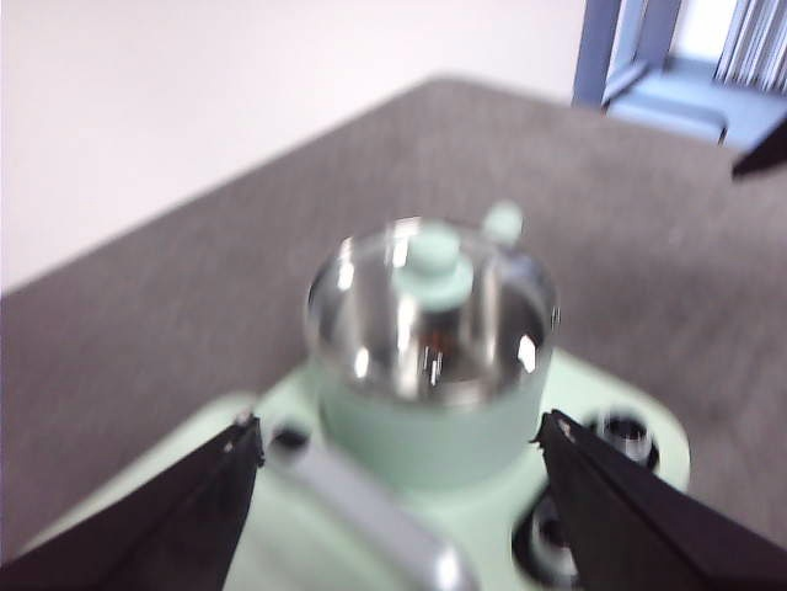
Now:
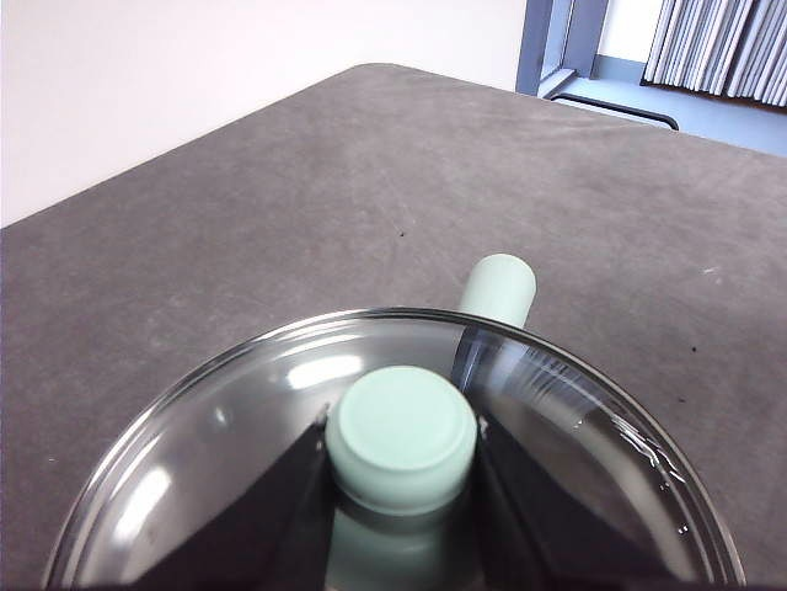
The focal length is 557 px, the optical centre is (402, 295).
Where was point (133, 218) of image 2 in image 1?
[272, 190]
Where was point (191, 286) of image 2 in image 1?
[313, 233]
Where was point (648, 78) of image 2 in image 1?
[719, 77]
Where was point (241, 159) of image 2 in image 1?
[342, 151]
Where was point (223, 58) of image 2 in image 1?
[331, 77]
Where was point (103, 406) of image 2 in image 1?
[269, 296]
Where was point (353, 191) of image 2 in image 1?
[421, 175]
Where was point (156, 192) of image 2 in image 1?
[286, 173]
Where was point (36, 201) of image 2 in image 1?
[209, 177]
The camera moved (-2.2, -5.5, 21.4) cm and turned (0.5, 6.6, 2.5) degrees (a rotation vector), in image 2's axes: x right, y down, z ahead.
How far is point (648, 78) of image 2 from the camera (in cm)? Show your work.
In image 1: (719, 77)
Lens distortion: small
Corrected for the turn = (719, 77) rotated by (-0.5, -6.6, -2.5) degrees = (629, 83)
Shift in x = 629 - 648 = -19 px
Pixels from centre = 629 - 402 = 227 px
Depth = (focal length * move right - pixels from centre * move ahead) / shift = (557 * (-2.2) - 227 * 21.4) / (-19) = (-1225.4 - 4857.8) / (-19) = -6083.2 / (-19) = 320.2 cm
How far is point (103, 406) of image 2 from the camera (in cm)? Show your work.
In image 1: (269, 296)
Lens distortion: small
Corrected for the turn = (269, 296) rotated by (-0.5, -6.6, -2.5) degrees = (199, 308)
Shift in y = 308 - 406 = -98 px
Pixels from centre = 308 - 295 = 13 px
Depth = (focal length * move down - pixels from centre * move ahead) / shift = (557 * (-5.5) - 13 * 21.4) / (-98) = (-3063.5 - 278.2) / (-98) = -3341.7 / (-98) = 34.1 cm
